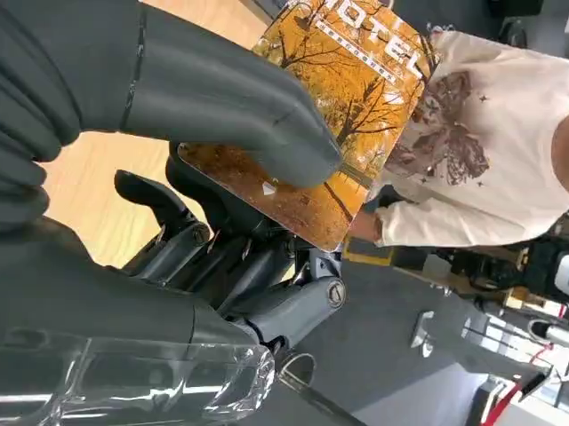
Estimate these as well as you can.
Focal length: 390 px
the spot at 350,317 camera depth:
7.8 feet
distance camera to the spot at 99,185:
1.2 feet
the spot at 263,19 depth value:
1.5 feet
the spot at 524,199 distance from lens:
2.4 feet
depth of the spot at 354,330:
8.0 feet
